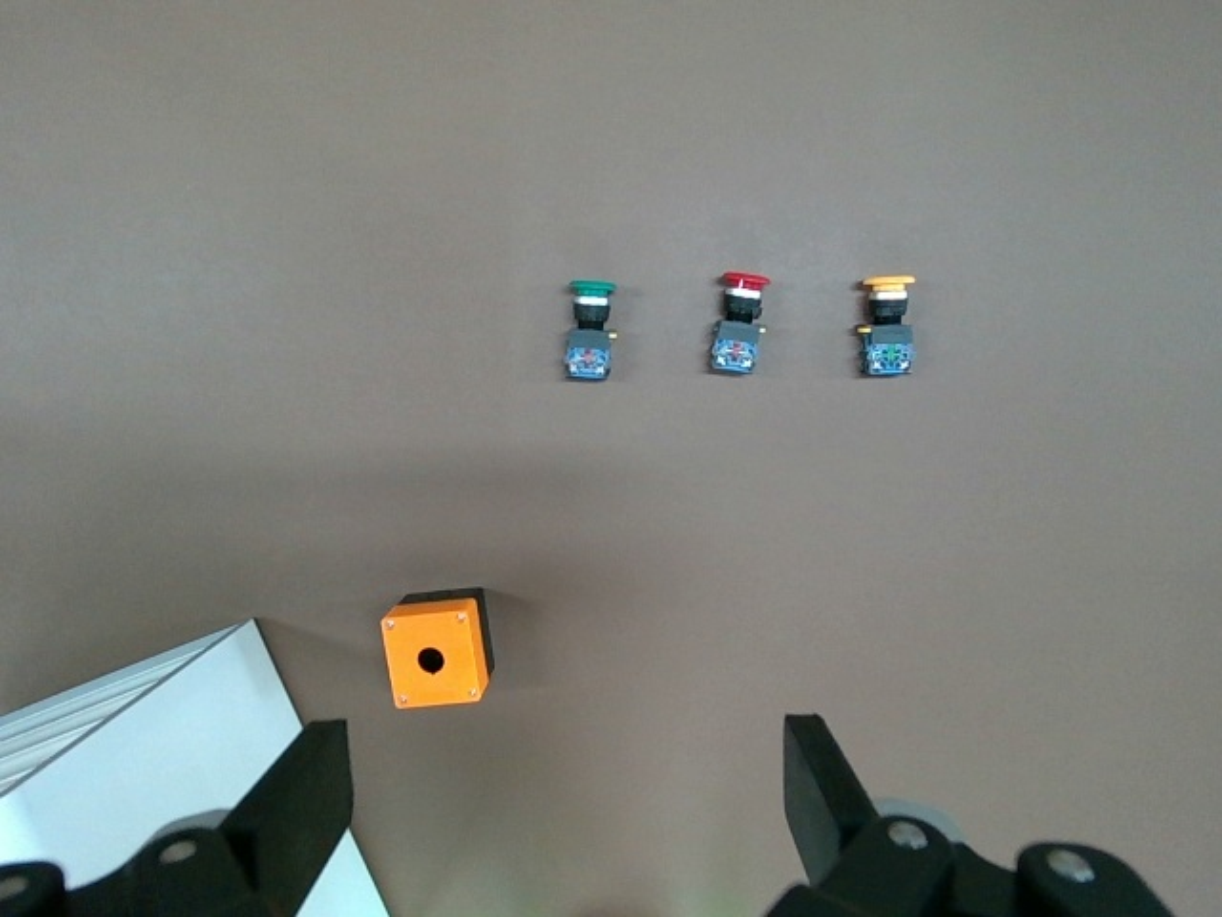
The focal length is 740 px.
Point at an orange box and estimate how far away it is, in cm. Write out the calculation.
Location: (434, 635)
Edges: (386, 653), (488, 643)
Apparent span = √((488 − 386)² + (653 − 643)²) = 102 px
Real span ≈ 8.3 cm
Depth = focal length × real span / apparent span = 740 × 8.3 / 102 = 60.2 cm
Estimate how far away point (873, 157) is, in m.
0.590
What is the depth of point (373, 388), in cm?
63.1
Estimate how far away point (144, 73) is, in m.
0.599
